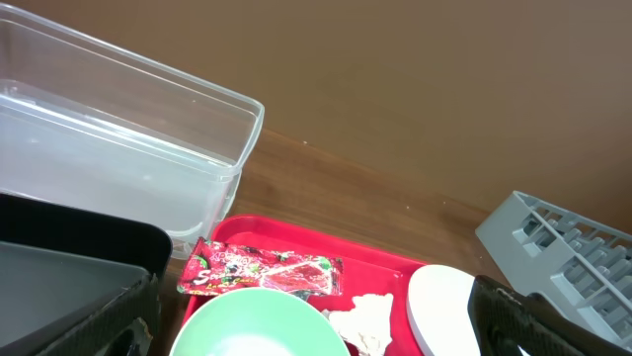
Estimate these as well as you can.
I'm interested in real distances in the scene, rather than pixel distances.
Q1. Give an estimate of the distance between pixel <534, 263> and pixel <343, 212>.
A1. 291 mm.

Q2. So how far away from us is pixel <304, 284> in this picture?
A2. 271 mm.

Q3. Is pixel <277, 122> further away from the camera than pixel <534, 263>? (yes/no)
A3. Yes.

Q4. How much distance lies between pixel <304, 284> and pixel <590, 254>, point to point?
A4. 546 mm.

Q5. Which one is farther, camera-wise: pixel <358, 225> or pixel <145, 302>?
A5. Pixel <358, 225>.

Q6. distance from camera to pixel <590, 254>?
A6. 538 mm.

